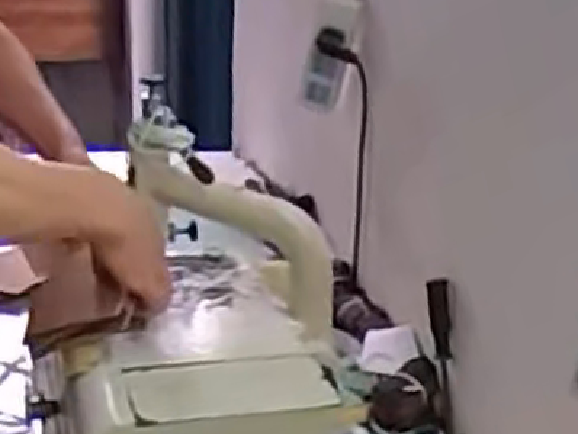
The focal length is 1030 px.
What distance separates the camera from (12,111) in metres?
1.21

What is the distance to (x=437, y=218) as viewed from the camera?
1520 mm

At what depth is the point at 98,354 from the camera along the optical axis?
3.079 feet

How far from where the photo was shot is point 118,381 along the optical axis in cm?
89.9

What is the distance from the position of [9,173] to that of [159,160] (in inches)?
8.79

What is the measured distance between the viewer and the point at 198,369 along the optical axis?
92.8cm

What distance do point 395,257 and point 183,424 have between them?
0.73 m

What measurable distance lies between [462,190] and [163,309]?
676mm

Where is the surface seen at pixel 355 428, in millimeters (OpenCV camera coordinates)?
(70, 224, 1079)

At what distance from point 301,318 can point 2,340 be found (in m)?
0.43

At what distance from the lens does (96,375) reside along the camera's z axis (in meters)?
0.90

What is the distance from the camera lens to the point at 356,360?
1190 millimetres

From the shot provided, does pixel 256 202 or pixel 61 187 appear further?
pixel 256 202

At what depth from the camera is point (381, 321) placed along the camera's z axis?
4.094 feet

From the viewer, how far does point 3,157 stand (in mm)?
791

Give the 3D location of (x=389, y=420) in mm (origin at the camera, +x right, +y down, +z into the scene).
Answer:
(108, 218, 1092)

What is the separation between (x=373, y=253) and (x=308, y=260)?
53.0cm

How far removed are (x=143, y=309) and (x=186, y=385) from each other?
3.07 inches

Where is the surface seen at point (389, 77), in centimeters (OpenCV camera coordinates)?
(14.0, -19.2, 143.1)
